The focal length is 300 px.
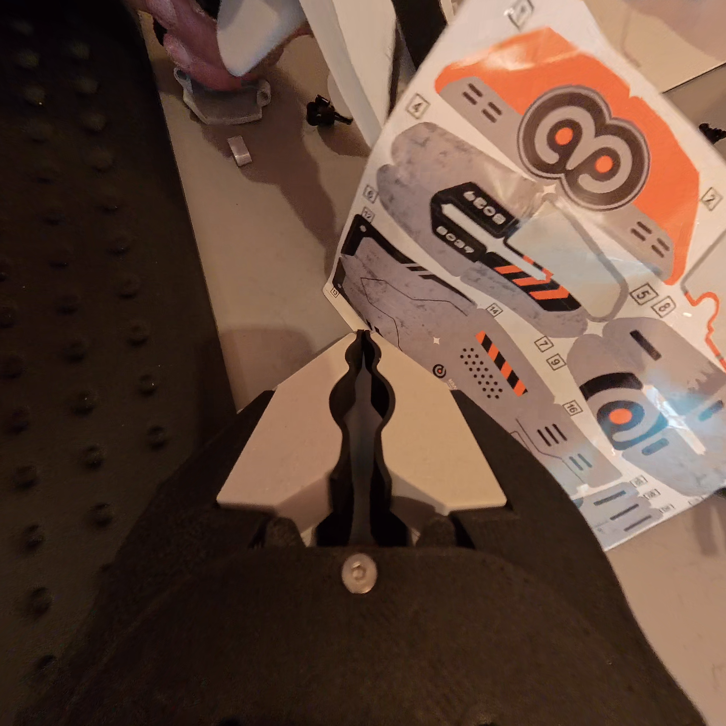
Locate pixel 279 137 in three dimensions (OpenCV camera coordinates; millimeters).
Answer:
(-49, -131, 177)

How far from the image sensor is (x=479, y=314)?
11.4cm

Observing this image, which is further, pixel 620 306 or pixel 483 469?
pixel 620 306

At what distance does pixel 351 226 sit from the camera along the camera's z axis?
0.122 metres

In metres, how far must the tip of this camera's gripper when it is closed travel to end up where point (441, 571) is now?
0.114

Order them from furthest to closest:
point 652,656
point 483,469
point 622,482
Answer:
point 622,482
point 483,469
point 652,656

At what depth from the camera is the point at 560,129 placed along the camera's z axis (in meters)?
0.082

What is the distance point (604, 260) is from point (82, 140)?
8.80 inches

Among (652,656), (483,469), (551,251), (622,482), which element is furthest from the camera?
(622,482)

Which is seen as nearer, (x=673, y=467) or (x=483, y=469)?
(x=483, y=469)

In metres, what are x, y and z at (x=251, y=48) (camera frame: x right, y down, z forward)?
(-0.035, -0.099, 0.097)

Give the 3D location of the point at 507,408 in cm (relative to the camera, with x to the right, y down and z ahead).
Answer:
(5.9, 1.9, 12.5)

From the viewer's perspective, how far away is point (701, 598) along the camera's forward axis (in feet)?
0.462

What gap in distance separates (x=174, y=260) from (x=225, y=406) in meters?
0.072

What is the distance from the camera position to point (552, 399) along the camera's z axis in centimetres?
11.5

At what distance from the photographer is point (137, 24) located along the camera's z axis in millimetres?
175

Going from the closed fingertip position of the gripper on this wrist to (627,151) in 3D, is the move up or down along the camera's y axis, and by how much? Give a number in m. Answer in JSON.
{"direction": "up", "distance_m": 0.041}

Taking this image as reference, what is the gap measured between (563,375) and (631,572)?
0.363 feet

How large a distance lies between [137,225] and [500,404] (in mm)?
178

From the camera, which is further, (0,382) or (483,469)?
(0,382)

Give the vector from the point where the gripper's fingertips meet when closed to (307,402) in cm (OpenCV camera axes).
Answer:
(-1.7, 2.7, -6.2)

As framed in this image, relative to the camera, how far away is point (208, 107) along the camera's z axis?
0.173 meters

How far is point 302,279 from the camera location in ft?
0.524

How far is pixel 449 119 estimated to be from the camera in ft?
0.282

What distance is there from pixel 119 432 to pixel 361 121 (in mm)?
137

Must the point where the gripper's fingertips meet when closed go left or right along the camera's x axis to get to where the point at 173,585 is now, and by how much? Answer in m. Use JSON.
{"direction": "left", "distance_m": 0.032}

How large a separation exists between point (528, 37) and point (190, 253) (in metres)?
0.148
